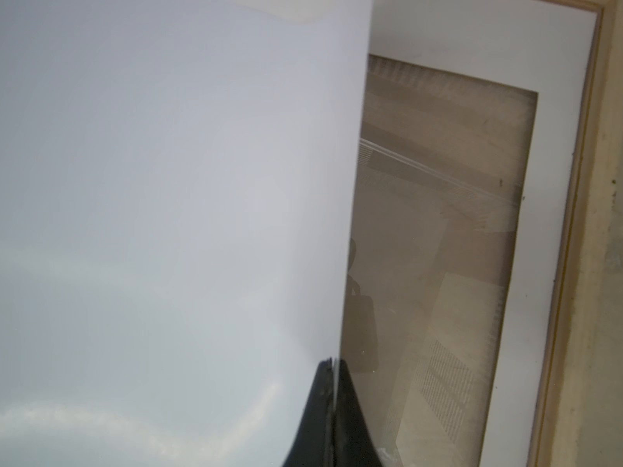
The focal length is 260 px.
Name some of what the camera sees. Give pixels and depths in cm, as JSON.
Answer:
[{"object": "white mat", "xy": [525, 323], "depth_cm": 14.6}]

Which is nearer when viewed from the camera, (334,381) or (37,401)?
(334,381)

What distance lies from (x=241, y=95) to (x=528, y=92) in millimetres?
168

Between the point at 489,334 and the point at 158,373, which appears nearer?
the point at 158,373

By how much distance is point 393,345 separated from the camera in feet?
0.490

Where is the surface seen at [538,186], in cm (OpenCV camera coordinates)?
(13.6, -2.7, 14.7)

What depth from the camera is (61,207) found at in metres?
0.122

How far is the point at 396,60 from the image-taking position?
6.04 inches

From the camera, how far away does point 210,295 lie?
113 mm

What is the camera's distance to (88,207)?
0.397ft

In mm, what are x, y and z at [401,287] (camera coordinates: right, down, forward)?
(53, 29, 150)

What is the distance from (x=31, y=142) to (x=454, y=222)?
0.695ft

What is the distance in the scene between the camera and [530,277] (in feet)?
0.481

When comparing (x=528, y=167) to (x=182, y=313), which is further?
(x=528, y=167)

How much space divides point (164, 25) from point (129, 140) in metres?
0.051

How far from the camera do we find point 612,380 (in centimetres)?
14.3

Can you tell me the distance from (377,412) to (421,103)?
6.75 inches

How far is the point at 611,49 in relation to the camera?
134 millimetres
